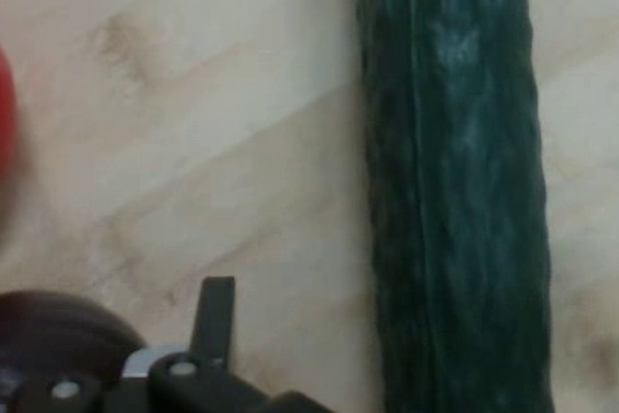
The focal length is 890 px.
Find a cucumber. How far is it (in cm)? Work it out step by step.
Position in the image: (450, 89)
Edges: (365, 121), (537, 110)
Size in pixels = sqrt((537 - 365)^2 + (121 - 110)^2) = 172 px
Real size ≈ 3.8 cm
Distance = focal length * real size / size in pixels = 890 * 3.8 / 172 = 19.7 cm
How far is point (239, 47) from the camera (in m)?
0.235
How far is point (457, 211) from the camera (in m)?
0.190
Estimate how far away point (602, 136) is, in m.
0.222
